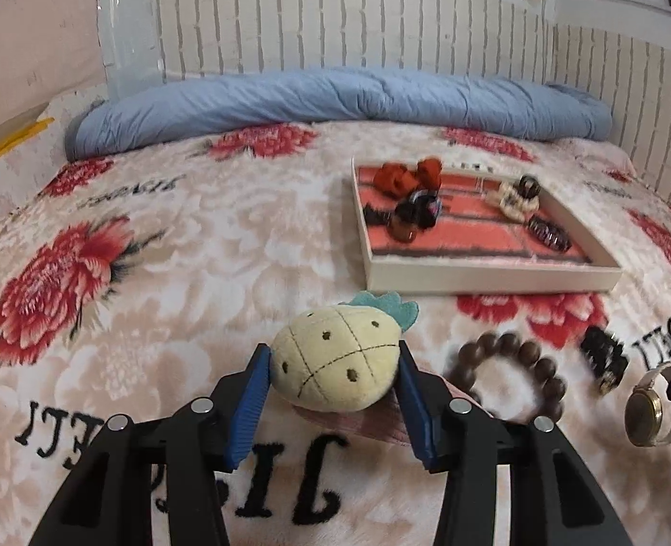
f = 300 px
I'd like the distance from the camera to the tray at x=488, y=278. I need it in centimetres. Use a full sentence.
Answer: Looking through the camera, the tray at x=488, y=278 is about 23.1 centimetres away.
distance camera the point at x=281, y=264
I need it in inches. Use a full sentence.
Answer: The camera sees the point at x=281, y=264 at a depth of 10.6 inches.
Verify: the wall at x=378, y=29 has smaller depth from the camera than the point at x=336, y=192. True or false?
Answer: false
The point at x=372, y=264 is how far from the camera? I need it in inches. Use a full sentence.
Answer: The point at x=372, y=264 lies at roughly 8.7 inches from the camera.
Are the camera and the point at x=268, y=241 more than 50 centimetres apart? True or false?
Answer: false
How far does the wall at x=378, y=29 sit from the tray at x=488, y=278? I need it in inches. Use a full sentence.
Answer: The actual distance between the tray at x=488, y=278 and the wall at x=378, y=29 is close to 46.0 inches.
